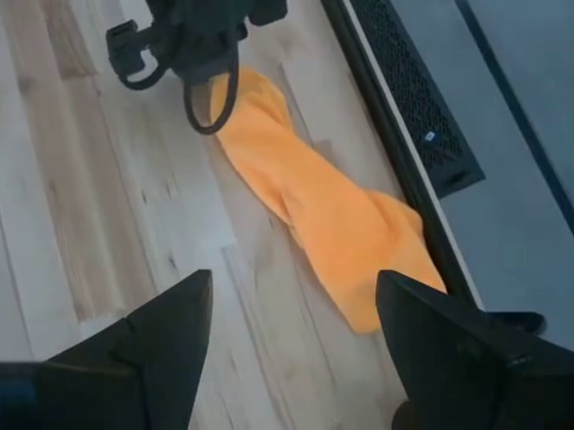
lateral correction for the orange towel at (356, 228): right
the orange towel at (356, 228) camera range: 42.1 cm
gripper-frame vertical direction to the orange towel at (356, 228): down
